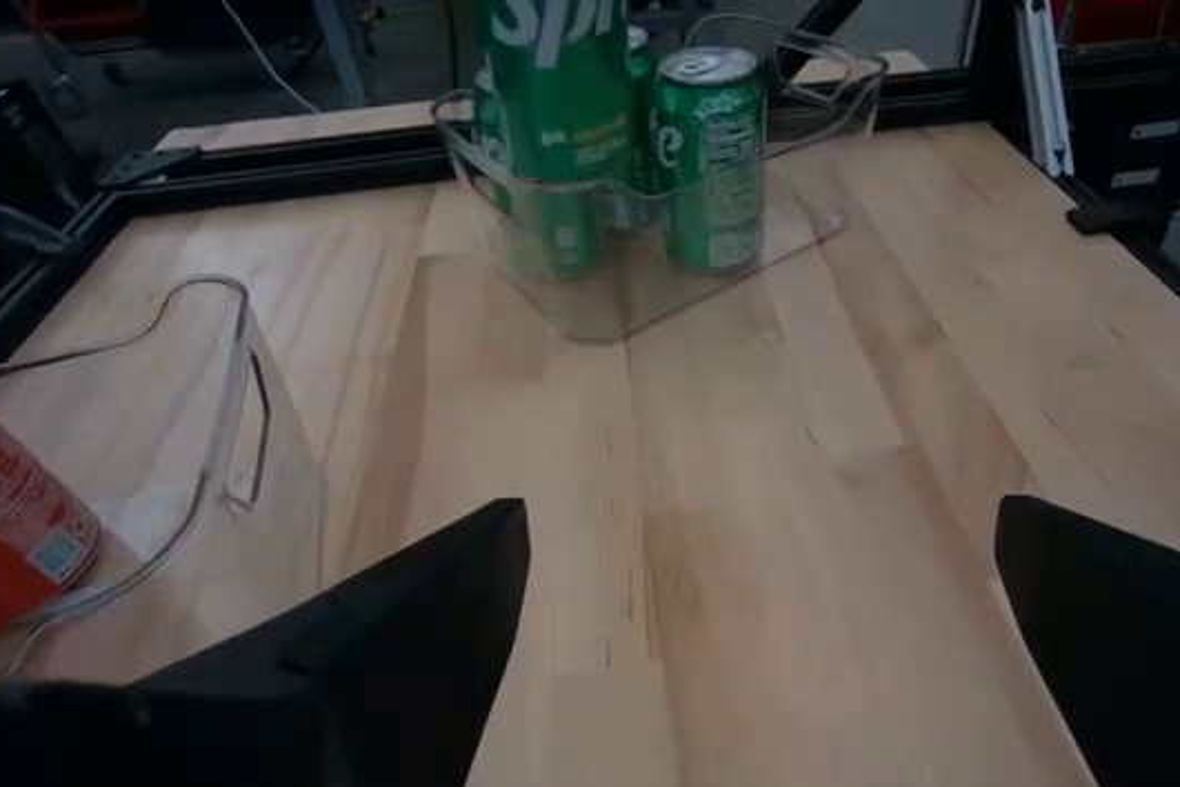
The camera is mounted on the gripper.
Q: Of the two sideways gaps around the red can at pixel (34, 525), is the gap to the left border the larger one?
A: no
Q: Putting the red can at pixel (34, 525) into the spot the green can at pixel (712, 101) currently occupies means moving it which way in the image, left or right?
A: right
